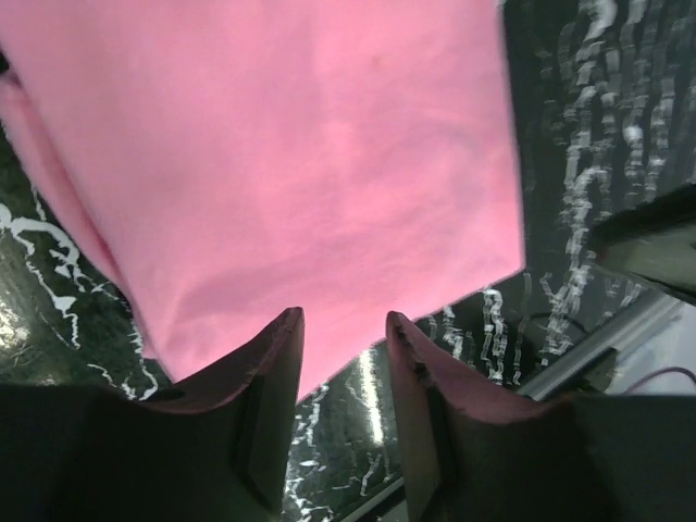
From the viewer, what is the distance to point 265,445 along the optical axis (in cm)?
8.7

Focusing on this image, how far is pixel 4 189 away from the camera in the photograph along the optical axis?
0.549ft

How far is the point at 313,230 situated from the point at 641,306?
561 mm

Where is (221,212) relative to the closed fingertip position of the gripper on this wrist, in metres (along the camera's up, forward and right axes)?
(0.043, 0.044, -0.057)

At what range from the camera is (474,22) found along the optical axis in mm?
231

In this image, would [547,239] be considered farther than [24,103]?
Yes

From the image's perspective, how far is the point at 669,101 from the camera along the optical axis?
17.26 inches

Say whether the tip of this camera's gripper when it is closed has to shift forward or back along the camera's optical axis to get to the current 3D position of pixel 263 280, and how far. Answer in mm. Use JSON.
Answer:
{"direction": "forward", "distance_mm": 56}

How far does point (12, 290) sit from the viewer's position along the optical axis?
0.589 ft

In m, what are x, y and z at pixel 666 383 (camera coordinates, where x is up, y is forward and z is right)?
(-0.207, 0.733, 0.554)

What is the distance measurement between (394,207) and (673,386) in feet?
2.555

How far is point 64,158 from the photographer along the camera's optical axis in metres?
0.158

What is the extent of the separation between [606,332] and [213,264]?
53.2cm

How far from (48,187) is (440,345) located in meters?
0.293

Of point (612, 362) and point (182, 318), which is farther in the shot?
point (612, 362)

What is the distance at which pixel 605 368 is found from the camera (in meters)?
0.556

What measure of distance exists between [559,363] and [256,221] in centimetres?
43.8

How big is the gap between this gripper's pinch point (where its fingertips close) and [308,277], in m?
0.068

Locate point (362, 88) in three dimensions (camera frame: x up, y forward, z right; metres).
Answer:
(0.088, 0.212, 0.007)

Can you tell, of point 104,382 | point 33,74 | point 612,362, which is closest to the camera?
point 33,74

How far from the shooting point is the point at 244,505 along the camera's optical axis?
75 mm

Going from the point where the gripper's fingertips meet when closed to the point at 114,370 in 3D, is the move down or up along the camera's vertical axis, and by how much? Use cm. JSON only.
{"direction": "down", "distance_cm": 3.4}

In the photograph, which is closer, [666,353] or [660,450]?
[660,450]

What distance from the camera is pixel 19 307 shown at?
0.183 meters

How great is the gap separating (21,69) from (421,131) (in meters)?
0.174

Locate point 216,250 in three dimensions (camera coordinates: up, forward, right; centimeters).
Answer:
(0.7, 19.5, -6.1)

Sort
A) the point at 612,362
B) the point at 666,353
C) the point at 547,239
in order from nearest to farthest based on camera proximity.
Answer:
the point at 547,239, the point at 612,362, the point at 666,353
